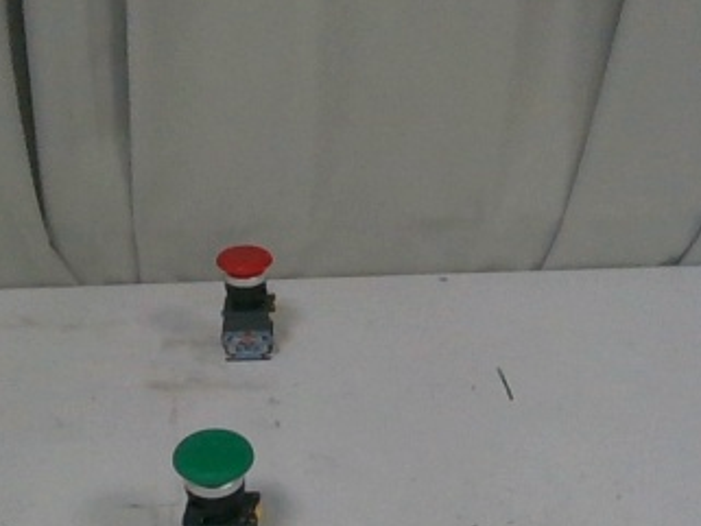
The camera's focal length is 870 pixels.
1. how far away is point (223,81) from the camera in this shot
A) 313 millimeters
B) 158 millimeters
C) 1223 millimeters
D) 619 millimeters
D
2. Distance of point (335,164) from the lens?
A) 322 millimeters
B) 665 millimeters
B
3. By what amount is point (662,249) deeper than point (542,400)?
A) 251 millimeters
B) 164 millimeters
B
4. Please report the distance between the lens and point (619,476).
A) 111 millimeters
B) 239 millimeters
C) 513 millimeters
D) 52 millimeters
C
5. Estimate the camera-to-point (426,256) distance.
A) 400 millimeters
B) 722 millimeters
B
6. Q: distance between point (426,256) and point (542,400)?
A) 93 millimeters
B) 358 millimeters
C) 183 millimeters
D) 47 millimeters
C
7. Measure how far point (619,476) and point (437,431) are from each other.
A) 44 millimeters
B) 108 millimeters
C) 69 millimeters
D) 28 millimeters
B
